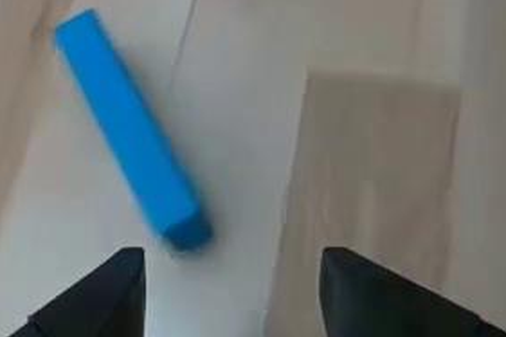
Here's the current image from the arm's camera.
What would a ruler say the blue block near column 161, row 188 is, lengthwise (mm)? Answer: roughly 80 mm
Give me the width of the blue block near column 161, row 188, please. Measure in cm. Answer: roughly 1.5 cm
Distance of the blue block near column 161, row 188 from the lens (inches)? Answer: roughly 6.2 in
